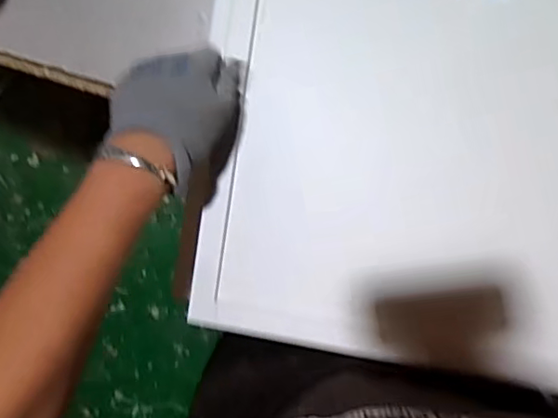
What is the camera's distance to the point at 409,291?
46.6 centimetres

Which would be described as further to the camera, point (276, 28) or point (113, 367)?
point (113, 367)

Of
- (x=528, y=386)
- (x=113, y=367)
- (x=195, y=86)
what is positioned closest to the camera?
(x=195, y=86)

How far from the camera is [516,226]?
45.8 cm

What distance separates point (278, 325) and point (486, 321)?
6.19 inches

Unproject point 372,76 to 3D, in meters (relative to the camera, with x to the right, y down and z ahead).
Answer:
(0.073, -0.106, 0.465)

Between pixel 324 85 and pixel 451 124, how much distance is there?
0.338ft

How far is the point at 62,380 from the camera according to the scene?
0.33 m

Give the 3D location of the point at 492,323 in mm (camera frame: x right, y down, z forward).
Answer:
(159, 85, 461)

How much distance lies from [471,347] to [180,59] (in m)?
0.31

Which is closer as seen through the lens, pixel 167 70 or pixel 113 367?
pixel 167 70

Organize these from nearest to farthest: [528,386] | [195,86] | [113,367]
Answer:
[195,86] → [528,386] → [113,367]

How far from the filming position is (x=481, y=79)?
1.499 ft

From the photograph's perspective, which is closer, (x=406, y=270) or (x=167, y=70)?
(x=167, y=70)

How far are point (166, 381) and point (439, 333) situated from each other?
0.97 meters

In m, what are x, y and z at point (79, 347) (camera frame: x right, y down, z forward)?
(-0.118, 0.082, 0.338)

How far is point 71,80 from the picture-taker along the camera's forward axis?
54.2 cm

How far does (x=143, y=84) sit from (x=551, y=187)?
1.022ft

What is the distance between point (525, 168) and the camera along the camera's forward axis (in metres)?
0.46

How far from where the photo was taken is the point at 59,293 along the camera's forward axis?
33.1 cm

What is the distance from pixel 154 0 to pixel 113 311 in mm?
928

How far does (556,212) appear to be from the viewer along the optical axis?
45.5 cm

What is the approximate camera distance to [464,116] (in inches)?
18.15
